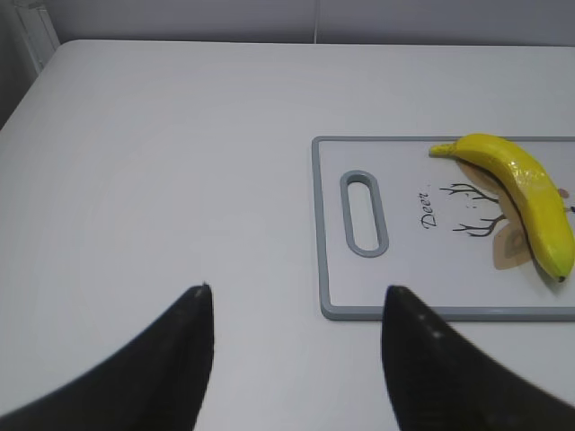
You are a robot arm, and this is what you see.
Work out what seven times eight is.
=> Fifty-six.
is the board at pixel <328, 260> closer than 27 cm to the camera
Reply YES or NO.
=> NO
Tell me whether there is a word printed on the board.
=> Yes, the word "Deer" is printed on it.
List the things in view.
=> A banana, a cutting board, a white table and gripper fingers.
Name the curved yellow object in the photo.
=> It is a banana.
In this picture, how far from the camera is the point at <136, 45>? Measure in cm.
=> 67.0 cm
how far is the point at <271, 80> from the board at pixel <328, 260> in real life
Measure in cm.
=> 30.4 cm
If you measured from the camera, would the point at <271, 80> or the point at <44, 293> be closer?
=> The point at <44, 293>
